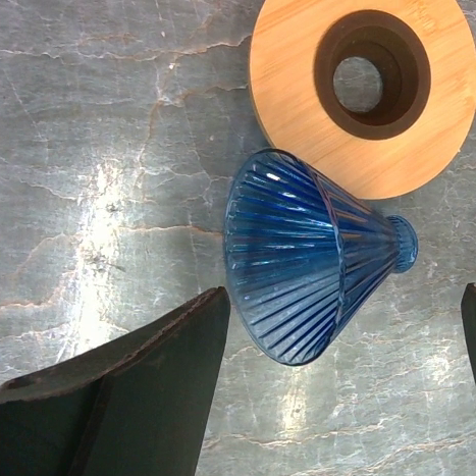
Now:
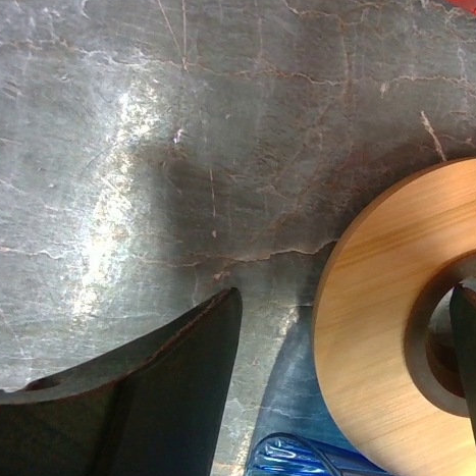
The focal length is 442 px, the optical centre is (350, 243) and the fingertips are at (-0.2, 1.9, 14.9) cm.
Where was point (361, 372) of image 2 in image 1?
[288, 107]
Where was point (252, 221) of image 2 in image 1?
[188, 23]
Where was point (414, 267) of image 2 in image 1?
[309, 29]
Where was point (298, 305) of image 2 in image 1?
[234, 88]
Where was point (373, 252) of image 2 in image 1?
[279, 20]
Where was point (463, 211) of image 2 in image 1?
out of view
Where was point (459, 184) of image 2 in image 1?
out of view
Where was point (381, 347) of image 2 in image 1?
[301, 91]
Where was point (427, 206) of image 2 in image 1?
out of view
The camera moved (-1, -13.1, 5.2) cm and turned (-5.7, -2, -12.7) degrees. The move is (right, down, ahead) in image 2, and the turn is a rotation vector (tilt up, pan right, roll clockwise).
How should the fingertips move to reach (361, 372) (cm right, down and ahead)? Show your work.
Match in image 1: (288, 107)
Lens distortion: small
Without the rotation = (288, 107) rotated by (5.7, 2, 12.7) degrees = (339, 49)
Parallax in y = 49 - 372 = -323 px
Pixels from centre = 49 - 243 = -194 px
Depth = (focal length * move down - pixels from centre * move ahead) / parallax = (442 * (-13.1) - (-194) * 5.2) / (-323) = (-5790.2 - (-1008.8)) / (-323) = -4781.4 / (-323) = 14.8 cm
Right of the camera = (x - centre x) * depth / focal length = (361 - 350) * 14.8 / 442 = 0.4 cm
Down from the camera = (y - centre y) * depth / focal length = (372 - 243) * 14.8 / 442 = 4.3 cm
Offset = (right, down, depth) - fingertips = (0.4, 4.3, 14.8) - (-0.2, 1.9, 14.9) = (0.6, 2.4, -0.1) cm
Would the fingertips close on that exact spot? maybe
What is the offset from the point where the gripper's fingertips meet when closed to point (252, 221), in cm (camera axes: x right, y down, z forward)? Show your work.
Match in image 1: (188, 23)
Lens distortion: small
Without the rotation = (188, 23) rotated by (5.7, 2, 12.7) degrees = (256, -63)
Parallax in y = -63 - 221 = -284 px
Pixels from centre = -63 - 243 = -306 px
Depth = (focal length * move down - pixels from centre * move ahead) / parallax = (442 * (-13.1) - (-306) * 5.2) / (-284) = (-5790.2 - (-1591.2)) / (-284) = -4199 / (-284) = 14.8 cm
Right of the camera = (x - centre x) * depth / focal length = (252 - 350) * 14.8 / 442 = -3.3 cm
Down from the camera = (y - centre y) * depth / focal length = (221 - 243) * 14.8 / 442 = -0.7 cm
Offset = (right, down, depth) - fingertips = (-3.3, -0.7, 14.8) - (-0.2, 1.9, 14.9) = (-3.1, -2.6, -0.1) cm
Would the fingertips close on that exact spot? no
